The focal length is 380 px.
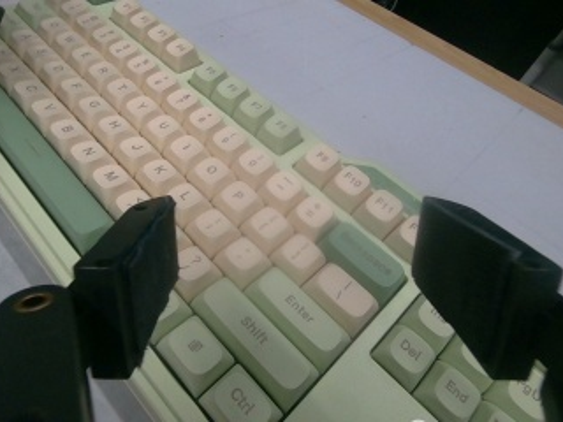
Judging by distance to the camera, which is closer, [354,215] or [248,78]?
[354,215]

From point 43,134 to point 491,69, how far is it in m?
0.442

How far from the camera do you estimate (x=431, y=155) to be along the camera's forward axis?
0.276 m

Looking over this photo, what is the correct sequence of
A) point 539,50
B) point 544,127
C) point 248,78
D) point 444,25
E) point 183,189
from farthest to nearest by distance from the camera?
point 444,25, point 539,50, point 544,127, point 248,78, point 183,189

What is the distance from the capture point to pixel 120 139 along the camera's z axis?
181 mm

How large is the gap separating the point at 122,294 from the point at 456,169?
0.847 feet

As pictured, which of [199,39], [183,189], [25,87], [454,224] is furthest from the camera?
[199,39]

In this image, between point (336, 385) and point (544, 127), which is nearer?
point (336, 385)

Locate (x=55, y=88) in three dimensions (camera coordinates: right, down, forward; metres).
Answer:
(-0.121, -0.065, 0.197)

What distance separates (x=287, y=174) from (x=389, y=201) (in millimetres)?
48

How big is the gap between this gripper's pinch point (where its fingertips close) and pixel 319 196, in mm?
73

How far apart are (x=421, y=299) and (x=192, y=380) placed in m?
0.094

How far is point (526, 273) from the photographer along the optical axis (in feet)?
0.223

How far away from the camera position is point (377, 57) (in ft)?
1.163

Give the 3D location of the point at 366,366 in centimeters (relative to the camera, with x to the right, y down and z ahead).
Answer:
(3.1, 5.7, 14.1)

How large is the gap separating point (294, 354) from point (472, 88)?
0.320 meters

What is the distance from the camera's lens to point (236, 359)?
0.437 ft

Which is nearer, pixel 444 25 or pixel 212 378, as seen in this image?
pixel 212 378

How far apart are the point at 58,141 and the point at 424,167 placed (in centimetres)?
22.1

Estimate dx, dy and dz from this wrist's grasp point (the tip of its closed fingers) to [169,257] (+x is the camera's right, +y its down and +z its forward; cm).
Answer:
(-3.1, 0.5, -2.2)

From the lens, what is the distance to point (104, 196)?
0.160 meters

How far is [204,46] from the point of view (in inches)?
12.05

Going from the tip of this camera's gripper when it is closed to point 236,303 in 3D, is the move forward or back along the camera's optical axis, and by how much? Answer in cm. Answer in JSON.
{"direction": "forward", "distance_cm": 2.7}

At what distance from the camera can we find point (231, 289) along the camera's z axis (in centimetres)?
14.3

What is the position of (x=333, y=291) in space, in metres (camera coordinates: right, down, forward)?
(0.020, 0.031, 0.151)

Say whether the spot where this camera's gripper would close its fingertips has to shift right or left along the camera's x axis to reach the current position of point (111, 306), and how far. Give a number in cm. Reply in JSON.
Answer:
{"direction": "left", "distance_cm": 3.3}

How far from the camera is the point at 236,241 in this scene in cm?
15.6
